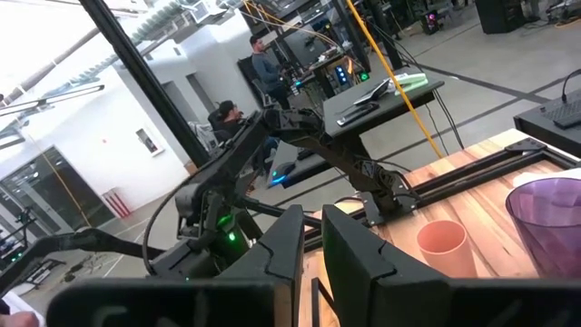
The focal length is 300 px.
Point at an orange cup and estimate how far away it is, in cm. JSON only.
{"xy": [442, 236], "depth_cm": 50.4}
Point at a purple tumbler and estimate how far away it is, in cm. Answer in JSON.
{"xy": [543, 203], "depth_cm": 38.6}
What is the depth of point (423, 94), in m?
1.056
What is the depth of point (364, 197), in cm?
87.9
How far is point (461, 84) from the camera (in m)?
3.496
